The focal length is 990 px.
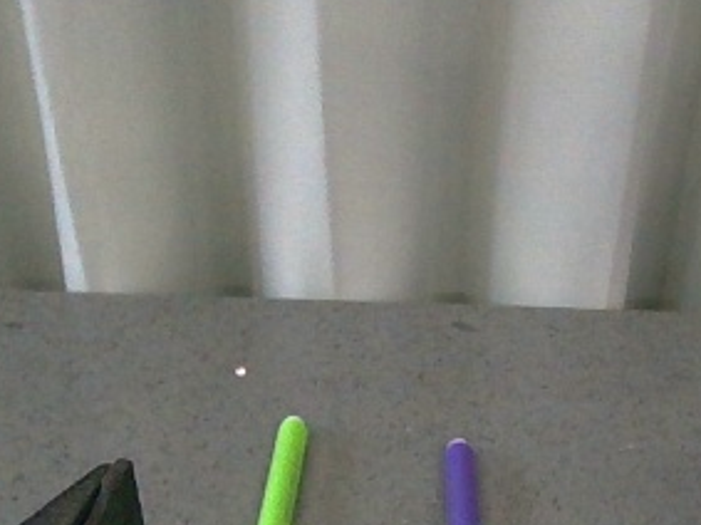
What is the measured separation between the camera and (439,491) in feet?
1.624

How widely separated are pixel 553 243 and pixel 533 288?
0.127ft

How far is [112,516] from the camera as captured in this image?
0.313 feet

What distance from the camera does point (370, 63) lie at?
0.569 m

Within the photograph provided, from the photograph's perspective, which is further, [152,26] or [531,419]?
[152,26]

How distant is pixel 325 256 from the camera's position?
24.99 inches

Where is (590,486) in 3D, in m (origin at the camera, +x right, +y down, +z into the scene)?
(0.124, 0.115, 0.496)

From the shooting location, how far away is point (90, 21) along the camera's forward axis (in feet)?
1.878

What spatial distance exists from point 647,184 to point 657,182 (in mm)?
16

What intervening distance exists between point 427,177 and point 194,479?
239mm

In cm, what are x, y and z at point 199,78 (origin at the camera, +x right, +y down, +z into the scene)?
(-9.0, -11.2, 61.4)

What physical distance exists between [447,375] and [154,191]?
22.0cm

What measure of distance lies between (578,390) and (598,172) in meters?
0.131

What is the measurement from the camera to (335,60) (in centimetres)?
56.1

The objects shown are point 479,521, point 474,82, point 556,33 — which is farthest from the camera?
point 474,82

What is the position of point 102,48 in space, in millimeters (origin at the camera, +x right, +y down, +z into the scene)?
(-140, -122, 582)

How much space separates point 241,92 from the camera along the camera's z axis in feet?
1.997

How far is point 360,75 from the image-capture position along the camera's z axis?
0.571 metres

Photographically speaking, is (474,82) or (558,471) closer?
(558,471)

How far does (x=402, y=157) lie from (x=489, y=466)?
20.1cm

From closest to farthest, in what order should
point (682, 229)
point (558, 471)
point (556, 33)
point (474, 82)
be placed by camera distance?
point (558, 471) → point (556, 33) → point (474, 82) → point (682, 229)

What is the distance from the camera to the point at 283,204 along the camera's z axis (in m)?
0.625
